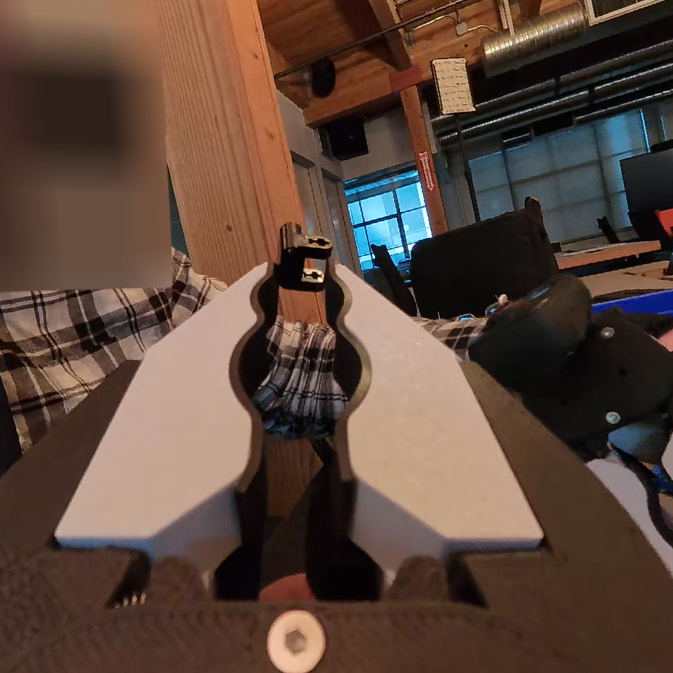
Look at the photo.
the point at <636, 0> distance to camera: 153.5 inches
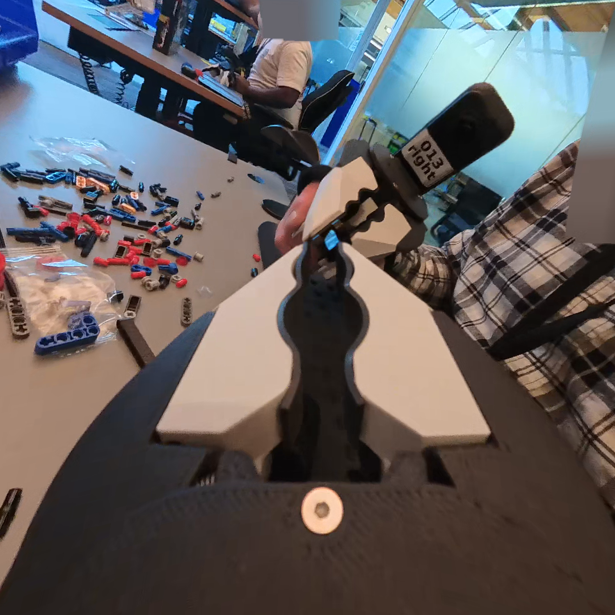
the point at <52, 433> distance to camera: 6.9 inches
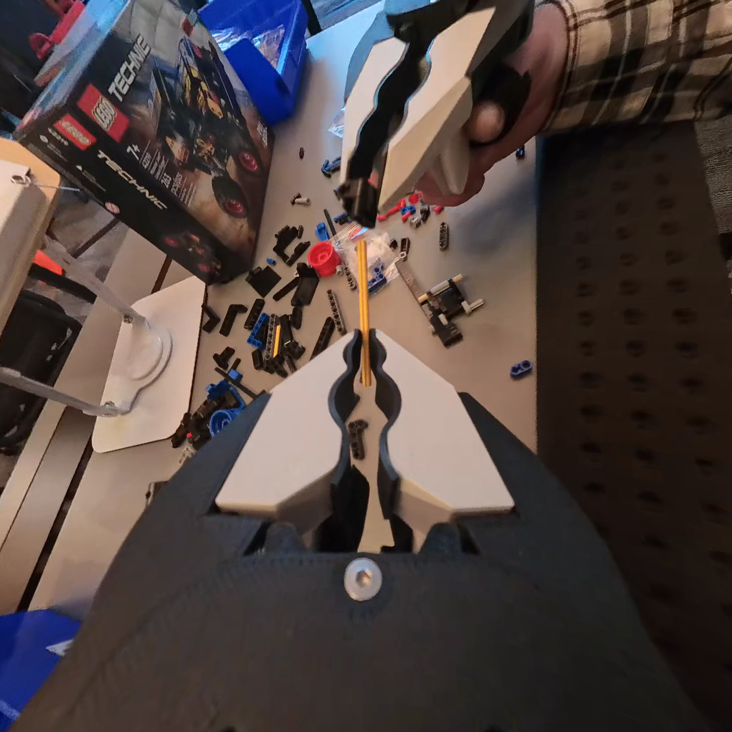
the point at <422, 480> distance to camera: 2.7 inches
